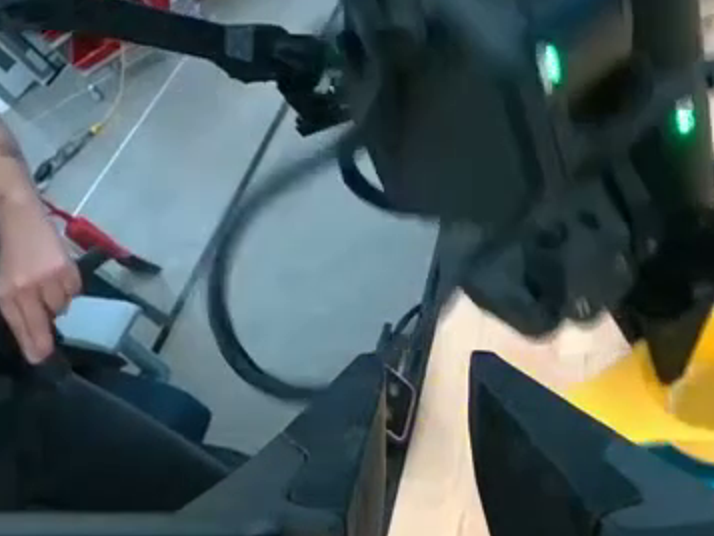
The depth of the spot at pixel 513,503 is 8.7 cm.
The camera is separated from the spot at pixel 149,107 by 465.1 cm.
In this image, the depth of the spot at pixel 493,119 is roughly 16.1 cm.
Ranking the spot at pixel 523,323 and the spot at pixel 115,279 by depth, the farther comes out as the spot at pixel 115,279.
